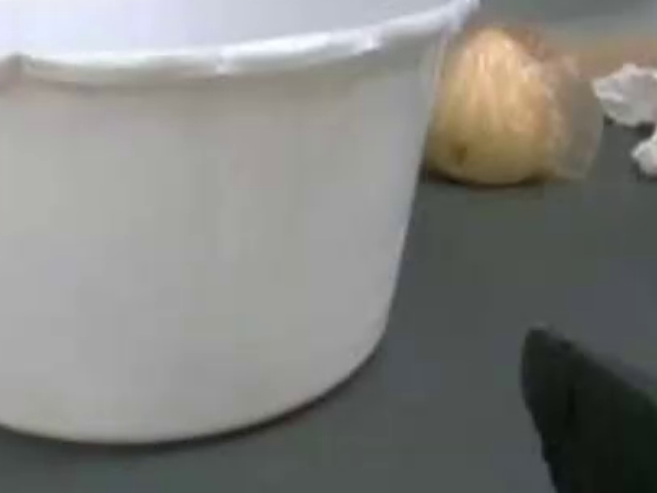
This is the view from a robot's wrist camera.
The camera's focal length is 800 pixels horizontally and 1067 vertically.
Depth reading at the bowl located at column 137, row 204 in centimetres? 19.8 cm
Tell me the distance between the camera and the spot at column 262, row 376. (Unit: centimetres) 23.5 cm
Checking: how far is the spot at column 631, row 335 from my camera right now in centimetres? 30.9 cm
